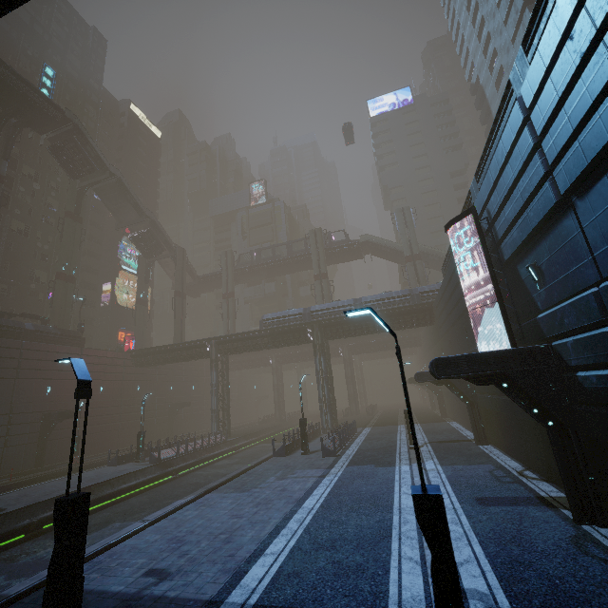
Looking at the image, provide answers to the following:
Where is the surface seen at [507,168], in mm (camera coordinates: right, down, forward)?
(6876, -4568, 10258)

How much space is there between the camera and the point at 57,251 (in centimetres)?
4519

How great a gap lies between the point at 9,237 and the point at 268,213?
147 feet

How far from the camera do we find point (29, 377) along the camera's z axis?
29.9 m

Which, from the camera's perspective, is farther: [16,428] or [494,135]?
[16,428]

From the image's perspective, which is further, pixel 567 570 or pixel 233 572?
pixel 233 572

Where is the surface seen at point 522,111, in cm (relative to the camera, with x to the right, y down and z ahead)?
(631, -557, 880)

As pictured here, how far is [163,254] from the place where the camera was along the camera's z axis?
51938 mm

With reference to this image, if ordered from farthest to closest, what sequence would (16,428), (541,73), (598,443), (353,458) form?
(16,428) > (353,458) > (598,443) > (541,73)

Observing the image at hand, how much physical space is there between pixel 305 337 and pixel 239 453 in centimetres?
1421

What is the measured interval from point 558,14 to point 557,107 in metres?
1.83

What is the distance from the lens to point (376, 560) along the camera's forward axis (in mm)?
7668

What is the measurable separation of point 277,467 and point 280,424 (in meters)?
32.8

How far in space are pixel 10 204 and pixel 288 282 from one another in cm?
4452

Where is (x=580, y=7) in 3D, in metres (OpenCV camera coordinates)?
(5.60, -6.00, 6.14)

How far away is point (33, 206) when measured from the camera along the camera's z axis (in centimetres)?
4341

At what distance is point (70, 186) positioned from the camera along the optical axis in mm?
42500

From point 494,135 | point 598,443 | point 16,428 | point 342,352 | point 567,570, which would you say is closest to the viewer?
point 567,570

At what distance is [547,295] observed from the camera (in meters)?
9.62

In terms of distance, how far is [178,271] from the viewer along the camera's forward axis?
5000 centimetres

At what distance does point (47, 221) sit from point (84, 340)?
22.5 m

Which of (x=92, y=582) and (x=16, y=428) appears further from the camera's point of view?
(x=16, y=428)

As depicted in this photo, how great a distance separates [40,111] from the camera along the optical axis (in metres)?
35.0
